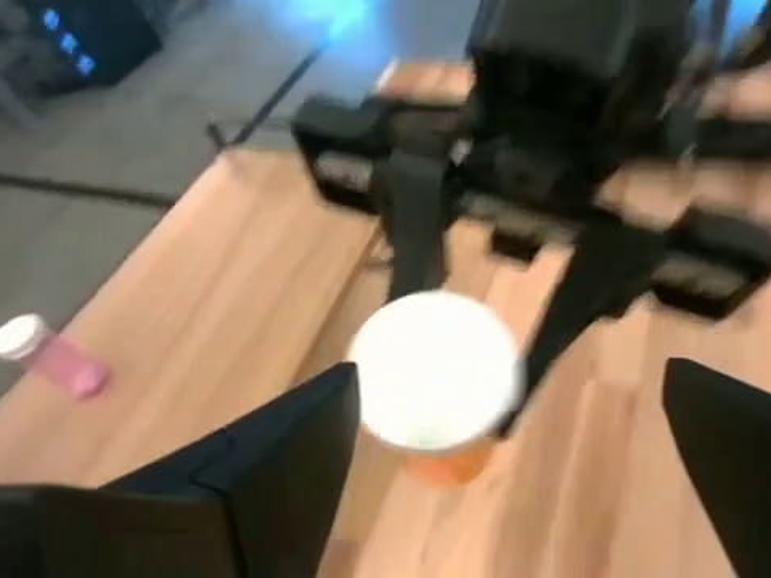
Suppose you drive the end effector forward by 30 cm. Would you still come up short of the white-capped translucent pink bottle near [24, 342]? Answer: No
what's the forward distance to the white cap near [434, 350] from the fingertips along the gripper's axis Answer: 2.9 cm
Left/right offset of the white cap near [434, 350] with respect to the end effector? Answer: 1.8 cm to the left
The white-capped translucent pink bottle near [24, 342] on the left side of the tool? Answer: Yes
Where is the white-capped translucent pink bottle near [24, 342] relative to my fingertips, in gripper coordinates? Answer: 25.7 cm to the left, 6.9 cm down, 16.5 cm forward
